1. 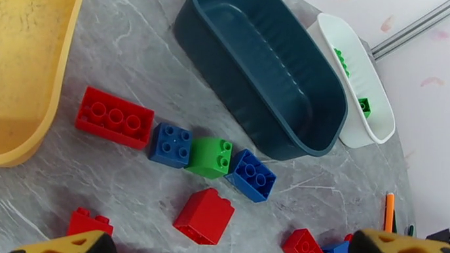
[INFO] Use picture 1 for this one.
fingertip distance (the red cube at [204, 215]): 5 inches.
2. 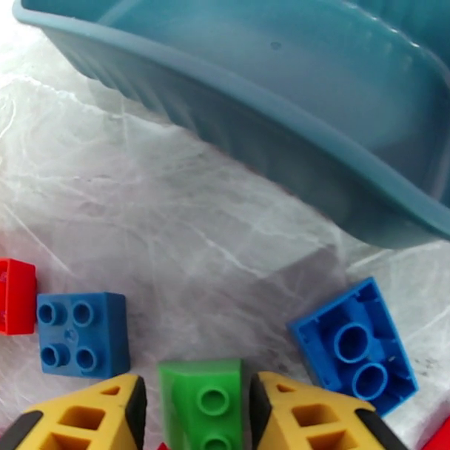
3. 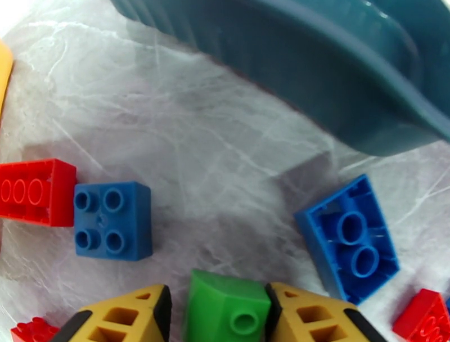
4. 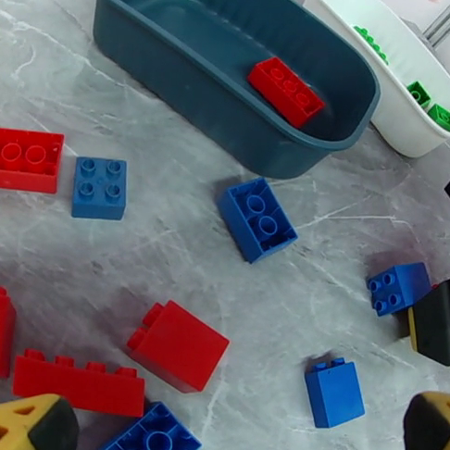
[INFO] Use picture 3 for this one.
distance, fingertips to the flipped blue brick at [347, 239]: 2 inches.
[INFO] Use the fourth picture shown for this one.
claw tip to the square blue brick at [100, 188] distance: 7 inches.
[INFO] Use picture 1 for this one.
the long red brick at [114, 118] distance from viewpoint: 8 inches.
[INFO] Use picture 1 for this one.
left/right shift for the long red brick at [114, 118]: Left: 4 inches.
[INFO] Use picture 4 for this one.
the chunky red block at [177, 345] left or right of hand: Left.
